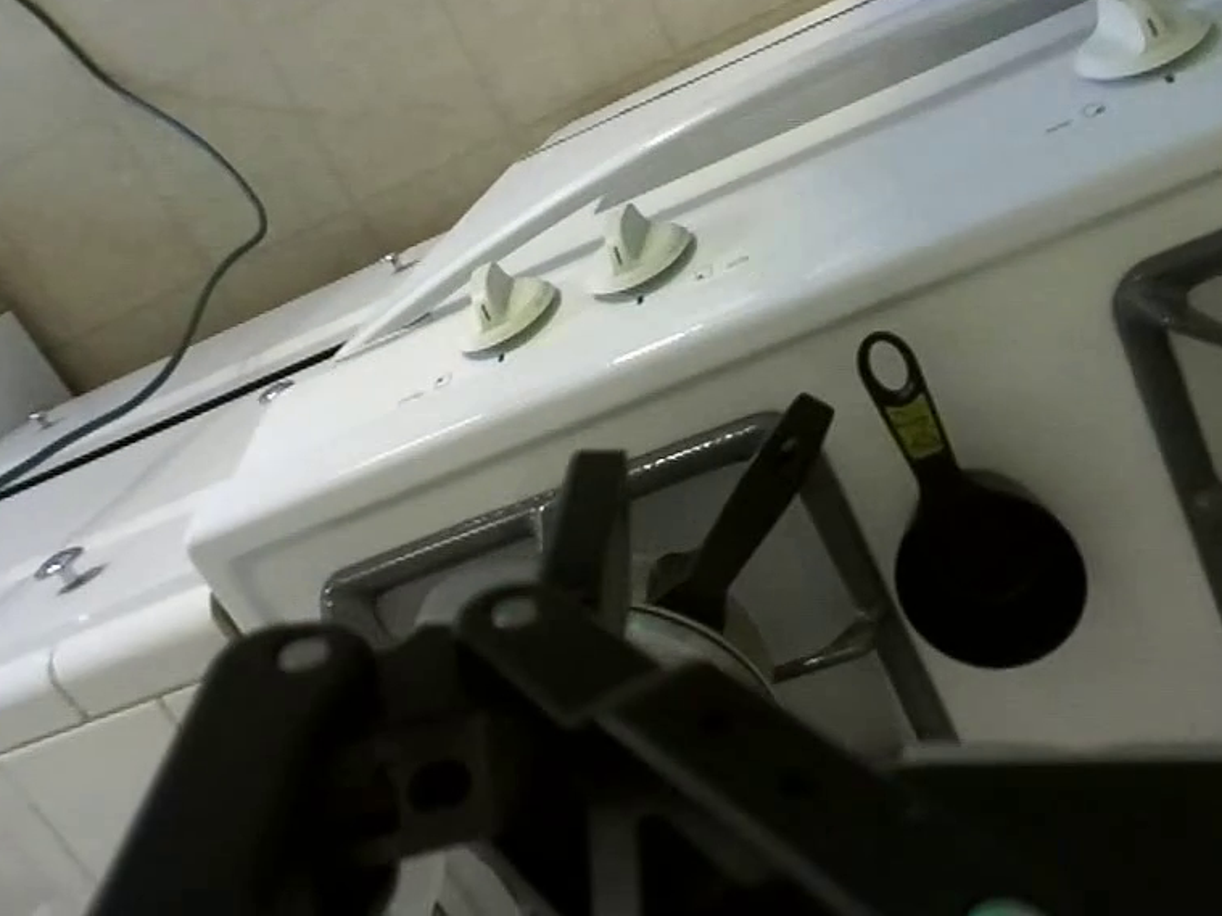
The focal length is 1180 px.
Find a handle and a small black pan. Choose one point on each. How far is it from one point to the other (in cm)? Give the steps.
Handle: at (905, 403), depth ≈ 47.7 cm
Small black pan: at (990, 572), depth ≈ 50.3 cm
Difference in the image plane ≈ 8.4 cm
Depth difference = 50.3 − 47.7 = 2.6 cm
Total distance = √(difference in the image plane² + depth difference²) = √(8.4² + 2.6²) = 8.8 cm
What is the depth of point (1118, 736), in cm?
57.5
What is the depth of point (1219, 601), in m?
0.541
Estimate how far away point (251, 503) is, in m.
0.563
